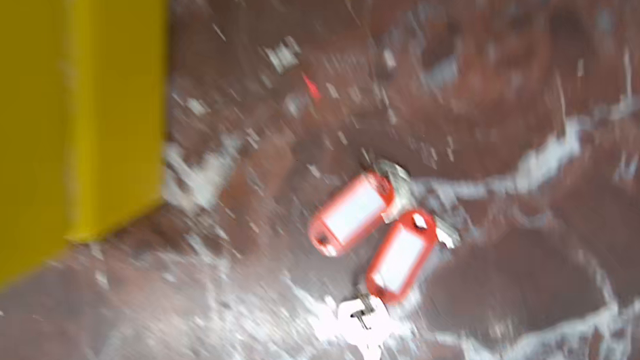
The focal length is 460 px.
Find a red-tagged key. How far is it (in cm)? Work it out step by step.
Location: (415, 234)
Edges: (369, 291), (437, 220)
Size in the image = sqrt((437 - 369)**2 + (291 - 220)**2) = 98 px
True size ~ 4.9 cm
Depth = focal length * true size / size in the image = 460 * 4.9 / 98 = 23.0 cm
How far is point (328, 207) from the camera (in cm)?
23.1
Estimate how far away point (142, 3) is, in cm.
19.6
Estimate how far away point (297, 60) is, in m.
0.223
